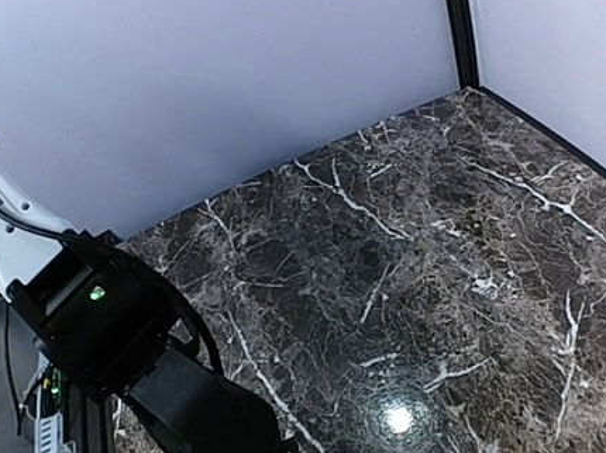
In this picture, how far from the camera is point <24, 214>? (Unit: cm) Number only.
27.3
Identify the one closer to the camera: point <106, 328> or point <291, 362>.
point <106, 328>
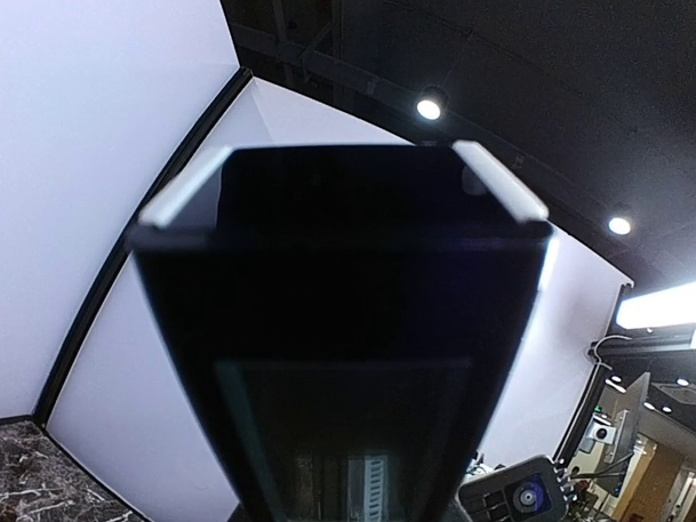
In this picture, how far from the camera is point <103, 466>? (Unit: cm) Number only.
65.4
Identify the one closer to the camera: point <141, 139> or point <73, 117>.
point <73, 117>
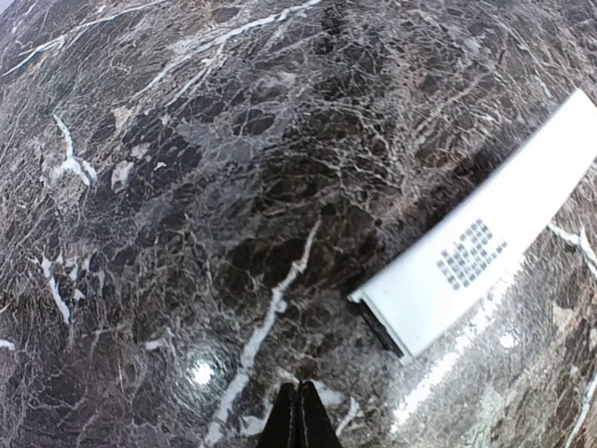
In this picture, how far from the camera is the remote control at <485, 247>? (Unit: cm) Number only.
9.2
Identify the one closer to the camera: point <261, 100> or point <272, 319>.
point <272, 319>
